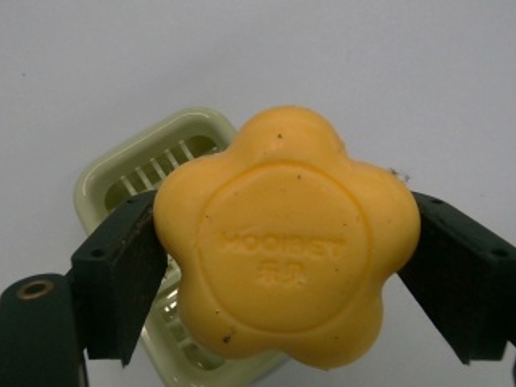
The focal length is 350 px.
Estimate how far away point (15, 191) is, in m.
0.20
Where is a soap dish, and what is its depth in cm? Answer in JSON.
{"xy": [192, 134], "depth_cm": 18.4}
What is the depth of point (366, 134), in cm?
20.3
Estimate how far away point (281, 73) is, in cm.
22.1
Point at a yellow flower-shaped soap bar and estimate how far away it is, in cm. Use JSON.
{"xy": [287, 221], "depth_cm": 6.7}
